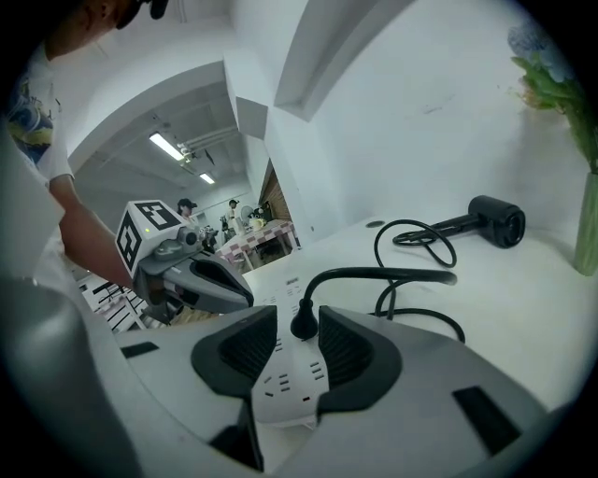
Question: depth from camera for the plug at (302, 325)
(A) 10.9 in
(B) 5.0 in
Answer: (B) 5.0 in

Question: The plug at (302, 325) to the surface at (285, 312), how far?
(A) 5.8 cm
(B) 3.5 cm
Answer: (A) 5.8 cm

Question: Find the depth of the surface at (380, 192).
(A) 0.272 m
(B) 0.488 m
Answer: (B) 0.488 m

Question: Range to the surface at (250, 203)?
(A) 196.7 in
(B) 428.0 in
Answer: (A) 196.7 in

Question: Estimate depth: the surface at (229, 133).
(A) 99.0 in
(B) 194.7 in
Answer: (A) 99.0 in

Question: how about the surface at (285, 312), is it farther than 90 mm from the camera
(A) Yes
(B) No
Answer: (A) Yes

